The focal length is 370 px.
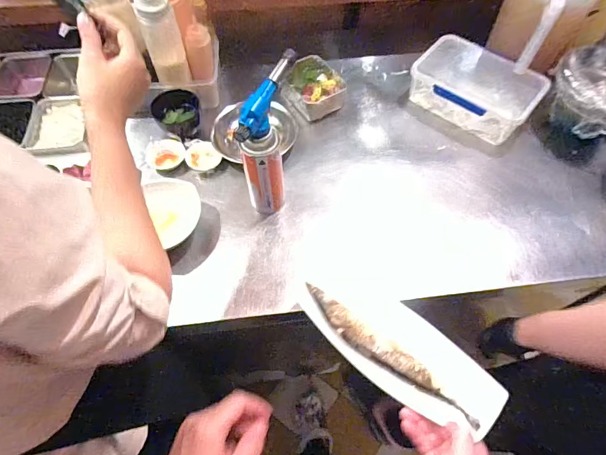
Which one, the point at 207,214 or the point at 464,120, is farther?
the point at 464,120

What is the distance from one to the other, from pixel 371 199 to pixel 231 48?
460 mm

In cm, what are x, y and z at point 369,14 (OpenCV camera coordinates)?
(15.3, -48.4, 87.7)

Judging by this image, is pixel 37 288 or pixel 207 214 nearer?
pixel 37 288

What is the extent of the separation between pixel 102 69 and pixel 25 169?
0.200 metres

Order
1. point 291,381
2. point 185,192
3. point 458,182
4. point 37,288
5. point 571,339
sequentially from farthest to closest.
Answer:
point 291,381 > point 458,182 > point 185,192 > point 571,339 > point 37,288

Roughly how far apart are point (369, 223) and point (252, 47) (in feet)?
1.606

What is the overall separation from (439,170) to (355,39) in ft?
1.326

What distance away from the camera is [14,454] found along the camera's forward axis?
0.365m

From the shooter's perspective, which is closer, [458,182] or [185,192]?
[185,192]

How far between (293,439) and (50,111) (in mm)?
1071

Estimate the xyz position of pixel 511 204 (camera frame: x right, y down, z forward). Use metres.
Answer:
(0.391, -0.043, 0.698)

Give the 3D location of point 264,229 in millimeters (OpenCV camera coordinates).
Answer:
(-70, 4, 676)

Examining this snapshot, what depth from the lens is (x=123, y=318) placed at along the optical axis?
33.5cm

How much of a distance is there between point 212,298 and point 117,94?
0.331m

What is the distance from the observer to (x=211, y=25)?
0.791 metres

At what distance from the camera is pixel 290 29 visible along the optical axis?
0.874 metres

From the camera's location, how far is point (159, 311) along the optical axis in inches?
15.18

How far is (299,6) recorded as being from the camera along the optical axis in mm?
849

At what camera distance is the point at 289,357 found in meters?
1.232

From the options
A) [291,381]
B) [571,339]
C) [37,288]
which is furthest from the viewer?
[291,381]

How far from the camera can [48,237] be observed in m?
0.251

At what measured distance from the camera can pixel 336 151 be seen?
2.576 feet
